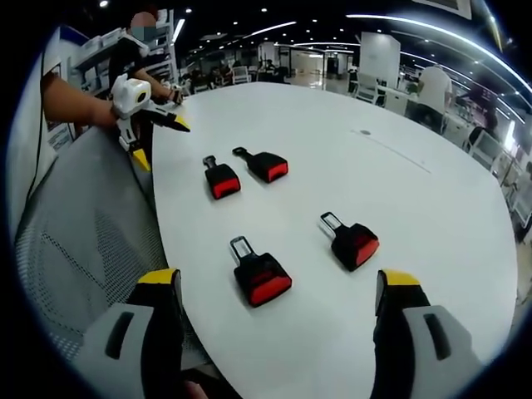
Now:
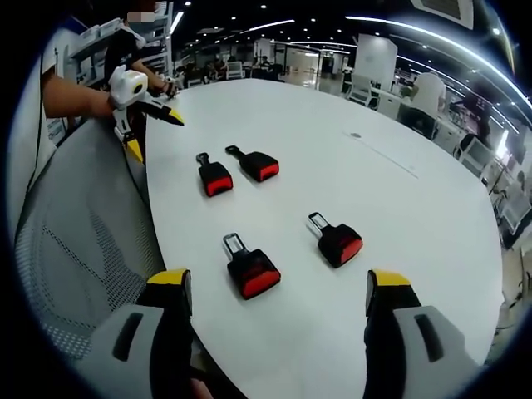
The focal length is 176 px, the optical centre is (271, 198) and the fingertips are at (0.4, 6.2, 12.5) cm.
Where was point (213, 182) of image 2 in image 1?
[219, 184]
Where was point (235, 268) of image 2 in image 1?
[242, 274]
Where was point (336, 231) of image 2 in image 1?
[350, 231]
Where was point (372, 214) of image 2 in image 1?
[386, 212]
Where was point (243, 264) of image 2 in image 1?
[252, 269]
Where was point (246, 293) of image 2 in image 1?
[254, 300]
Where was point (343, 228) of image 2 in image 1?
[358, 227]
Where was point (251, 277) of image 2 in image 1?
[260, 283]
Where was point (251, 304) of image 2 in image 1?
[260, 312]
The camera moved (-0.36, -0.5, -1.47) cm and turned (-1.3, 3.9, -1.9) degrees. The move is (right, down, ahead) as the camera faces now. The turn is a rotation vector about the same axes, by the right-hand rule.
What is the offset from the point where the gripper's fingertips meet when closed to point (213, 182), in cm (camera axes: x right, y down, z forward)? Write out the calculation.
In image 1: (219, 184)
Lens distortion: small
With the camera's turn undone = (219, 184) rotated by (1.3, -3.9, 1.9) degrees = (206, 178)
Disparity in x = 206 - 213 = -7 px, too small to triangulate
Depth ~ 29.5 cm
Right of the camera ~ -10.1 cm
Down from the camera ~ -2.8 cm
Offset = (right, down, depth) - fingertips = (-10.1, -2.8, 29.5) - (0.4, 6.2, 12.5) = (-10.5, -9.0, 17.0) cm
Between the fingers? no
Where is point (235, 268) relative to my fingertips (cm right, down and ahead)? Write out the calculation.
In image 1: (242, 274)
Lens distortion: small
With the camera's turn undone = (242, 274) rotated by (1.3, -3.9, 1.9) degrees = (227, 269)
Disparity in x = 227 - 235 = -8 px, too small to triangulate
Depth ~ 18.9 cm
Right of the camera ~ -4.1 cm
Down from the camera ~ 8.1 cm
Offset = (right, down, depth) - fingertips = (-4.1, 8.1, 18.9) - (0.4, 6.2, 12.5) = (-4.5, 1.9, 6.4) cm
Between the fingers? no
